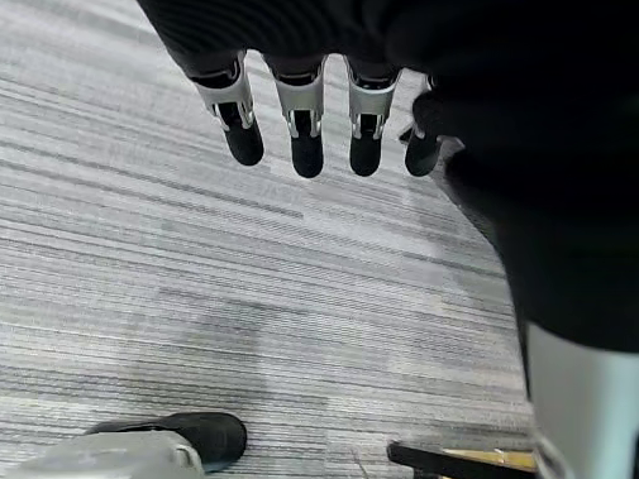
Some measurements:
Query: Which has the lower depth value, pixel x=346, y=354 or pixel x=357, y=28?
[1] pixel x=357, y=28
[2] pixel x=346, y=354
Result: [1] pixel x=357, y=28
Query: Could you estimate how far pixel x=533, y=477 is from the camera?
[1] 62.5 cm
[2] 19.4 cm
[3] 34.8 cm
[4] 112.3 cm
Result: [3] 34.8 cm
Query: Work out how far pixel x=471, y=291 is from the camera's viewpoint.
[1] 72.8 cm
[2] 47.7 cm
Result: [1] 72.8 cm
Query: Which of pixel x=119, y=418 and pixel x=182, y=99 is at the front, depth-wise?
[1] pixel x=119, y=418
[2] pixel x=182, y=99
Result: [1] pixel x=119, y=418
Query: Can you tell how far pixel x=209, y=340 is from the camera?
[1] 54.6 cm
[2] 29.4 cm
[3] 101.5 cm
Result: [1] 54.6 cm
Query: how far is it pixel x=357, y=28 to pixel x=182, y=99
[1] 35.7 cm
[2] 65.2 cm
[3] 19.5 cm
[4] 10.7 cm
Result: [2] 65.2 cm
